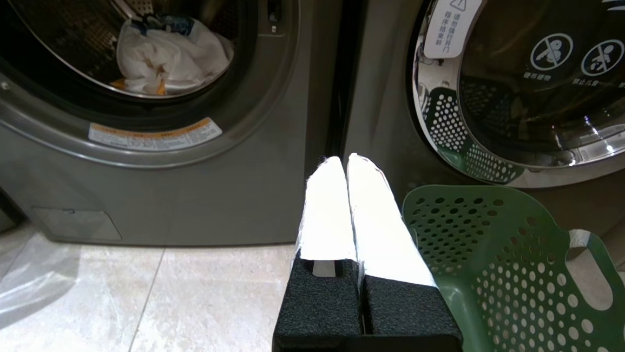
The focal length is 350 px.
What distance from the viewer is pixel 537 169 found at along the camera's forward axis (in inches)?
24.57

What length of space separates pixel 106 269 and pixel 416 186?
2.381 ft

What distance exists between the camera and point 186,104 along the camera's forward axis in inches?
26.09

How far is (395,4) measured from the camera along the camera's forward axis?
0.452 m

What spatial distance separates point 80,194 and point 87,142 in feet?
0.447

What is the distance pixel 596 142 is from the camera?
1.997ft

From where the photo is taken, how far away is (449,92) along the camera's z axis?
1.716 ft

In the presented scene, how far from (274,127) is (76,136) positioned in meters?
0.361

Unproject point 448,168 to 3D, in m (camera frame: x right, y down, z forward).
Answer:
(0.248, -0.013, 0.640)

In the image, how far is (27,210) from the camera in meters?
0.752

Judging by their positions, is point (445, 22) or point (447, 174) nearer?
point (445, 22)

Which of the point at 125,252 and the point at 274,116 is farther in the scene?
the point at 125,252

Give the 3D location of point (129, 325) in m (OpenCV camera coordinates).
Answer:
(-0.387, 0.315, 0.724)

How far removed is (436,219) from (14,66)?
2.556 ft

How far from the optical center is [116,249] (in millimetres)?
846

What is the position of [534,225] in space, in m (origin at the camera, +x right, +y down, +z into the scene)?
(0.407, 0.090, 0.633)

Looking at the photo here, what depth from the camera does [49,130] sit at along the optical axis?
2.010 ft

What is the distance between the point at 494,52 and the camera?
487mm

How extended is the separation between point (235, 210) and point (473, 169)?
489 mm

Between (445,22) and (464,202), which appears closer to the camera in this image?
(445,22)

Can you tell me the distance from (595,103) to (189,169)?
71.0cm
